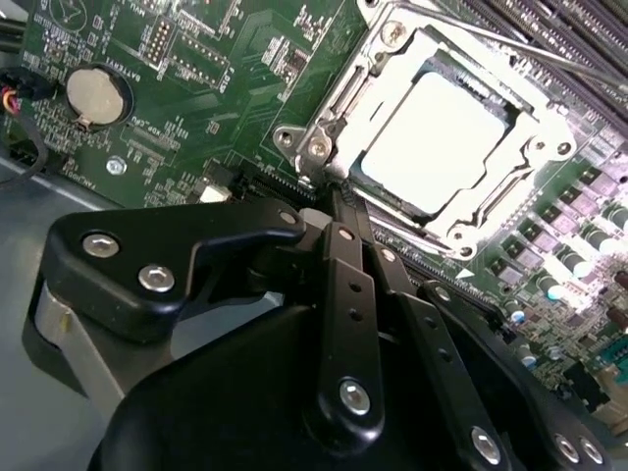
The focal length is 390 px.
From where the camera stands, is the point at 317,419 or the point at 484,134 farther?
the point at 484,134

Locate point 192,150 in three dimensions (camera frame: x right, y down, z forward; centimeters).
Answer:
(-4.8, -3.3, 15.5)

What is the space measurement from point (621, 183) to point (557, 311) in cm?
6.8

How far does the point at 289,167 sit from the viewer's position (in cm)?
15.8

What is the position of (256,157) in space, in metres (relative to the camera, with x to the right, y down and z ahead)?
(-0.023, -0.030, 0.156)

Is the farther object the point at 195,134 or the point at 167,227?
the point at 195,134

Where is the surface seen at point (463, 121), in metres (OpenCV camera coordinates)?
(0.055, -0.040, 0.140)

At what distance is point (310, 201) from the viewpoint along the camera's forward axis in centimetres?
16.4

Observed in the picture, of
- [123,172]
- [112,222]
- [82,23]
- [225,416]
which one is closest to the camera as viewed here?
[225,416]

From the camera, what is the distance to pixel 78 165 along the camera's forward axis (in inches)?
6.24

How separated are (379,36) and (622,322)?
17.5cm

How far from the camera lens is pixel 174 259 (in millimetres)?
80

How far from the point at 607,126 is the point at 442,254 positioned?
0.080 meters

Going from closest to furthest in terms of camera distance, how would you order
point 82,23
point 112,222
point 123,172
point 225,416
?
point 225,416, point 112,222, point 82,23, point 123,172

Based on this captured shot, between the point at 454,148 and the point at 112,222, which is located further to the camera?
the point at 454,148

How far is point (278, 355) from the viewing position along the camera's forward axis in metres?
0.076

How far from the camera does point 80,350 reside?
0.070 metres

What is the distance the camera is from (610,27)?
0.431 feet

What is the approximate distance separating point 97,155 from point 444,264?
15.7 cm

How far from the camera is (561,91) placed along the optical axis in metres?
0.142

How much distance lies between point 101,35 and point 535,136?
0.530 feet

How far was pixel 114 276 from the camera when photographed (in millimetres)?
70

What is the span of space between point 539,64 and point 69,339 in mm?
164
